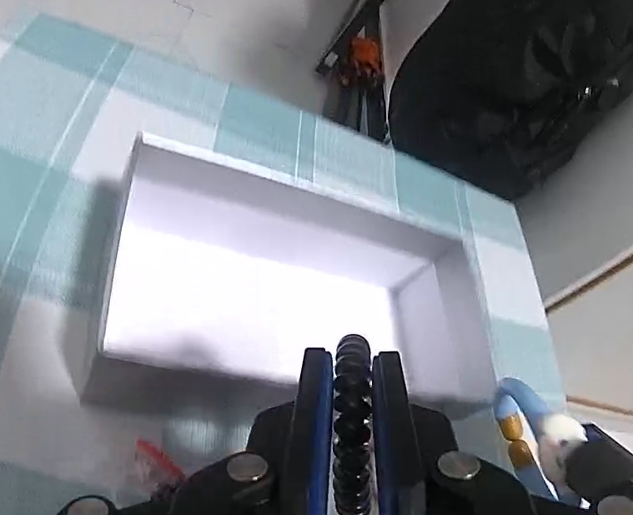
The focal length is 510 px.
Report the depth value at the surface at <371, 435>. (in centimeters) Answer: 11.7 cm or so.
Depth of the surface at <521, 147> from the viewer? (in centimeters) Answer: 52.9 cm, roughly.
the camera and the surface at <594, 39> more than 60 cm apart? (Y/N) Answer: N
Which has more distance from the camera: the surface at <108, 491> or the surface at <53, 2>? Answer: The surface at <53, 2> is deeper.
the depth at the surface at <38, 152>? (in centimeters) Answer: The depth is 23.4 cm.
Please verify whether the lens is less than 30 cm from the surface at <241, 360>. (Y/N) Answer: Y
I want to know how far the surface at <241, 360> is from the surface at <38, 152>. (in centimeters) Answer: About 14.8 cm apart.
